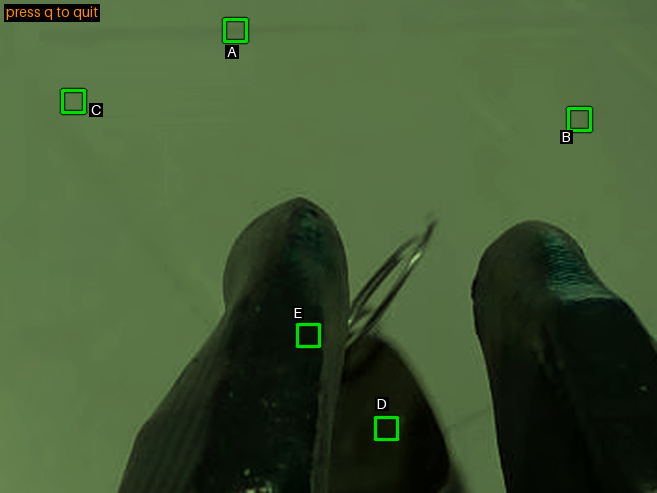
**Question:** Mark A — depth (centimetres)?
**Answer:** 18.3 cm

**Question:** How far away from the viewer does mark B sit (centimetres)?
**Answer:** 23.3 cm

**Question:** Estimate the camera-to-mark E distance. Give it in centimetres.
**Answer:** 7.0 cm

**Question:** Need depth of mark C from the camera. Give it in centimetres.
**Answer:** 14.6 cm

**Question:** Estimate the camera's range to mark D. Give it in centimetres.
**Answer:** 12.1 cm

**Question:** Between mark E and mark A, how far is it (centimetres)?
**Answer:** 13.0 cm

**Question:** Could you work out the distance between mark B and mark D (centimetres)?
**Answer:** 14.9 cm

